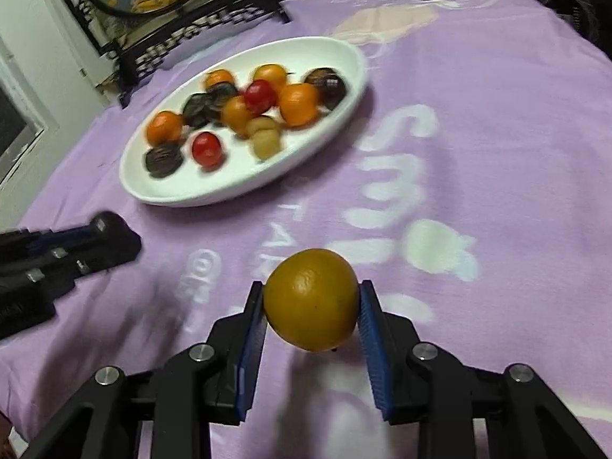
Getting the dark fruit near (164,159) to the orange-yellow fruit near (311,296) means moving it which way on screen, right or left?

right

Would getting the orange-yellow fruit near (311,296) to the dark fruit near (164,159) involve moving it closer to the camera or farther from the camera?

farther

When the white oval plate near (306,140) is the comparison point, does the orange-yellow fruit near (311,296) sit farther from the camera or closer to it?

closer

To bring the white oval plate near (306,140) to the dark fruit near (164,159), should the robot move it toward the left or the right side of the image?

left

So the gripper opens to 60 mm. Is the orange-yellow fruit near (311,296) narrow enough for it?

yes

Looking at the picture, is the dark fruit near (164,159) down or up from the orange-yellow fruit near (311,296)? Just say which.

up

